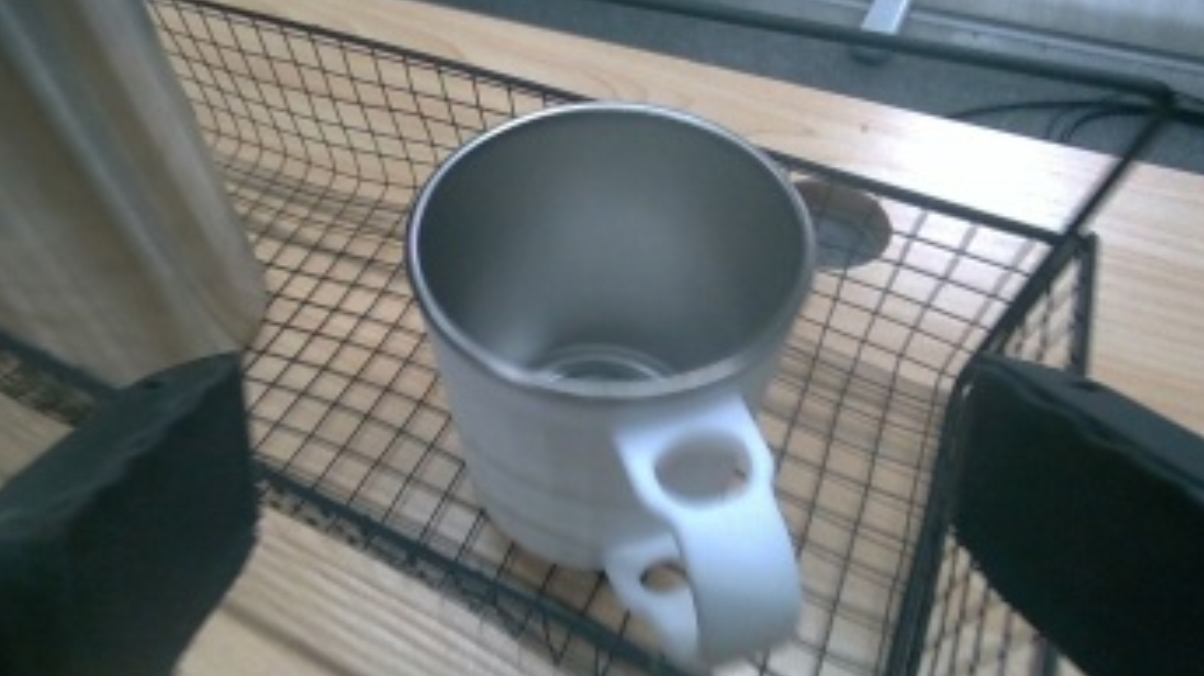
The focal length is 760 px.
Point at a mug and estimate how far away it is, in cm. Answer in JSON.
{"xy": [565, 429], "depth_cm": 14.6}
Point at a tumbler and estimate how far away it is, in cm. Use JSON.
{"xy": [22, 131], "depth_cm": 18.5}
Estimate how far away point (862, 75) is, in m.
1.433
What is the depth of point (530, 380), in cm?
13.9
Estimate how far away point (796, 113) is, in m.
0.344
